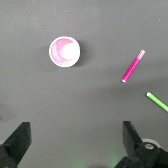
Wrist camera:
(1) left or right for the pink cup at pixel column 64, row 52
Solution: left
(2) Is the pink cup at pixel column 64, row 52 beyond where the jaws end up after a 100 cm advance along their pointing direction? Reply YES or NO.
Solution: NO
